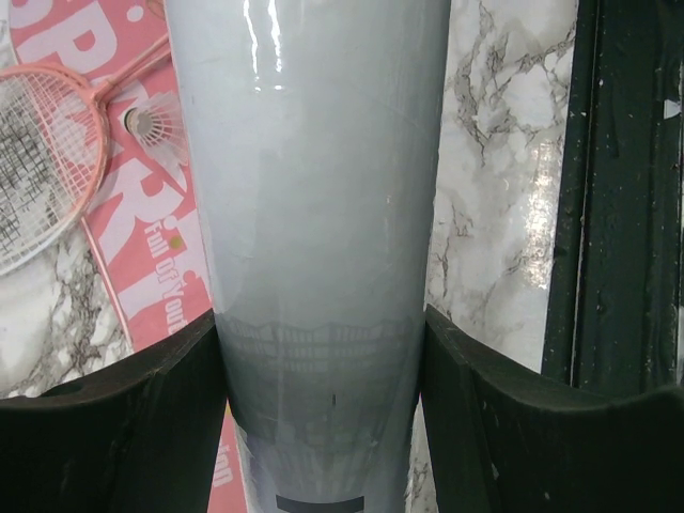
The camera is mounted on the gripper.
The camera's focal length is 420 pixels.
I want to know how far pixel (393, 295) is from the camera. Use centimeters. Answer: 9.7 cm
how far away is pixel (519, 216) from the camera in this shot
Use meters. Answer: 0.328 m
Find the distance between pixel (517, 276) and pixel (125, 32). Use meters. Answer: 0.450 m
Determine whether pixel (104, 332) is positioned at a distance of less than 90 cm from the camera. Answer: yes
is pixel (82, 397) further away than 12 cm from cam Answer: no
